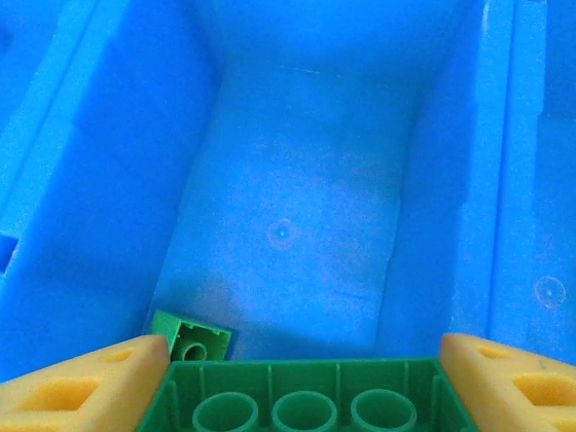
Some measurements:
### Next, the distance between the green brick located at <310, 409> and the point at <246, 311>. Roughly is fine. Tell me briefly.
Approximately 152 mm.

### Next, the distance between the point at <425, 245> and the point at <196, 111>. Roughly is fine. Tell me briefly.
Approximately 151 mm.

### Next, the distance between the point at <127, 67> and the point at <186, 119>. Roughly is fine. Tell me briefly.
Approximately 66 mm.

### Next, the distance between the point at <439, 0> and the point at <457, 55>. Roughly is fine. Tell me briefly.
Approximately 34 mm.

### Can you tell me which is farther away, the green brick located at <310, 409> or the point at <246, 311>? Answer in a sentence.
My answer is the point at <246, 311>.

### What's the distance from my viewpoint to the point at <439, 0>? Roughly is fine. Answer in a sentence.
Its depth is about 181 mm.

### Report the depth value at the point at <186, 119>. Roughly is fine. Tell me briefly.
Close to 225 mm.

